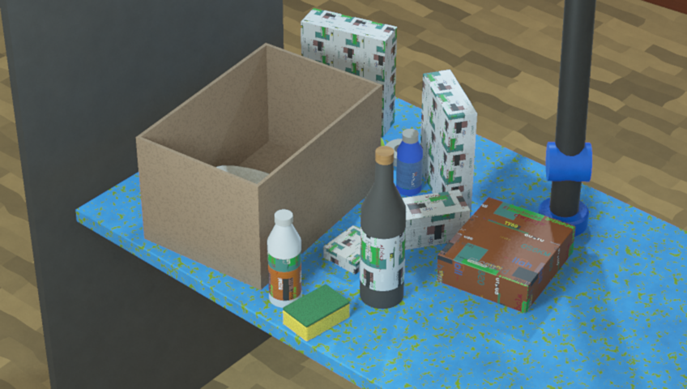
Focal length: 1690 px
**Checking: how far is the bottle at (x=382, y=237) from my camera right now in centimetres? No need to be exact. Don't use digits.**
Two hundred seventy-nine centimetres.

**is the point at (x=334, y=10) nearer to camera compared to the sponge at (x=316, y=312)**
No.

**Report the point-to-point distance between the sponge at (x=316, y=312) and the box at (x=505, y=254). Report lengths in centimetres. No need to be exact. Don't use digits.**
Thirty-five centimetres.

